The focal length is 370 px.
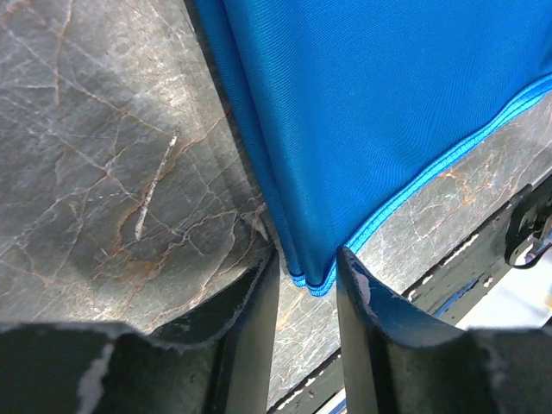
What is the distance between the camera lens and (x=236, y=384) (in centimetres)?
6.7

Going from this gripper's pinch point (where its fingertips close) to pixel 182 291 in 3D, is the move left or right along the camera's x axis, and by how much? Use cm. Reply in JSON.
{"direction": "left", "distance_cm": 4.4}

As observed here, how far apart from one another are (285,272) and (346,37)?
0.316 ft

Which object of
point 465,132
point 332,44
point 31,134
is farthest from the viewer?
point 465,132

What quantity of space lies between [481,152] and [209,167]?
18.0 centimetres

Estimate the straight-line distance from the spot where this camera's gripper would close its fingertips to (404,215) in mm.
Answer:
78

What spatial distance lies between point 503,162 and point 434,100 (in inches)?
4.90

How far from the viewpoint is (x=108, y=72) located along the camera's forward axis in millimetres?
91

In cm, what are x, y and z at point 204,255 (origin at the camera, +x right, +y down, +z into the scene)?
(-2.4, 1.7, 13.2)

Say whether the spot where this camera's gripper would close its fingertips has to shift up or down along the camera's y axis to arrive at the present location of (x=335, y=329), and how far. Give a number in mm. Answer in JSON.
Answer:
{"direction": "down", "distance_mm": 52}

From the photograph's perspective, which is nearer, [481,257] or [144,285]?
[144,285]

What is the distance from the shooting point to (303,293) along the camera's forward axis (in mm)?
177

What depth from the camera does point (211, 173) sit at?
0.119m

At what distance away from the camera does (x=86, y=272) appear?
0.363ft

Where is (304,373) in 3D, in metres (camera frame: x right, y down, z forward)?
(0.017, 0.096, 0.214)

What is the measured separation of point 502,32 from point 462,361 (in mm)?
183

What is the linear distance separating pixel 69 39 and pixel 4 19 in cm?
1.1

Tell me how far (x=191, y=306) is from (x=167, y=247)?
0.098ft

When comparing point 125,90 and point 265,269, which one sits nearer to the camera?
point 125,90

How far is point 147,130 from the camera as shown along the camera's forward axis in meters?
0.101

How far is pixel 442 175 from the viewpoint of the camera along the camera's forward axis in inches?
7.96

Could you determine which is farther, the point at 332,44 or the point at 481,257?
the point at 481,257

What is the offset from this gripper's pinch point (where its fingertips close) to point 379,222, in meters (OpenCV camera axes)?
(0.037, -0.012, 0.021)

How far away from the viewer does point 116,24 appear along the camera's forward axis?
3.42 inches

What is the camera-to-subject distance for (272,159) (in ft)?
0.389

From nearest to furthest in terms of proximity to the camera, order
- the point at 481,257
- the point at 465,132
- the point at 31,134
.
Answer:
the point at 31,134
the point at 465,132
the point at 481,257

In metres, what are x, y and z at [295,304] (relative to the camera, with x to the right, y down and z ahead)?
(0.010, 0.047, 0.178)
